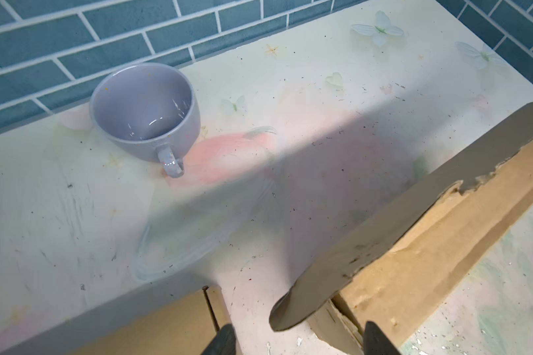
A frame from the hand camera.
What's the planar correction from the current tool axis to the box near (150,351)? Left by 0.136 m / down by 0.121 m.
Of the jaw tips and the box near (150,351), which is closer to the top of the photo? The jaw tips.
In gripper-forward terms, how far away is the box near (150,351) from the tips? 0.069 m.
